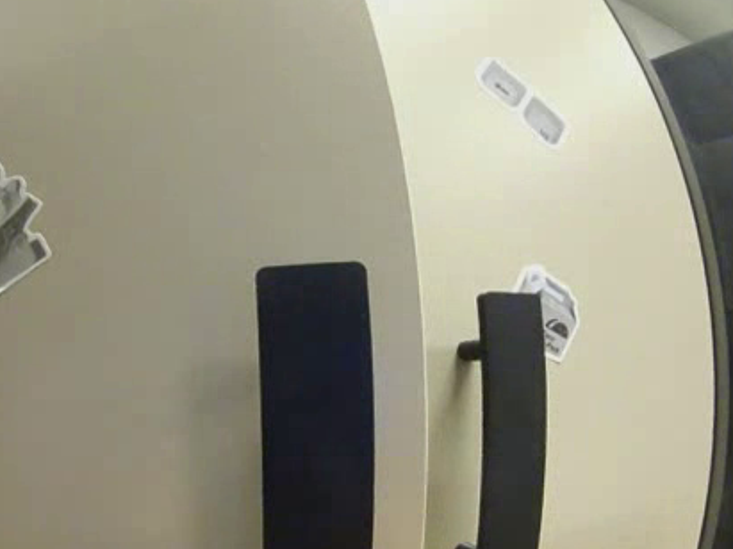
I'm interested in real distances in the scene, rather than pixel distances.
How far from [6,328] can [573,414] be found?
0.269m

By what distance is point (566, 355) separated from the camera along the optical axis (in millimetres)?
283

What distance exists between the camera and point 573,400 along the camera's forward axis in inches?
10.99

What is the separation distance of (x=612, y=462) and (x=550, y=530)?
5.8 cm

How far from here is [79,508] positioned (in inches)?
6.74

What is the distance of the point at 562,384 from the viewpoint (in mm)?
278

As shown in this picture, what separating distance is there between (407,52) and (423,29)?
29mm

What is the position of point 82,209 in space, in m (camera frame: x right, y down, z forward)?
(-0.105, -0.031, 0.197)

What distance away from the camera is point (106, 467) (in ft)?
0.582

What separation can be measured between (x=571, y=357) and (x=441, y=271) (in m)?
0.090

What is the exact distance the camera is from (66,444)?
0.578 ft

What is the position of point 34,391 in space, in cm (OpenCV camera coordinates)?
(-12.0, 4.7, 17.9)

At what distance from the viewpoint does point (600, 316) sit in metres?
0.300

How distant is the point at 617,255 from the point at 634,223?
0.034 m

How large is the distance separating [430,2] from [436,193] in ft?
0.504

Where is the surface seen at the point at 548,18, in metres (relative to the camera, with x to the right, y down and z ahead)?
(0.146, -0.210, 0.364)

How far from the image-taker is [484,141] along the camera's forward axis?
0.972ft

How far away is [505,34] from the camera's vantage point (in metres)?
0.336
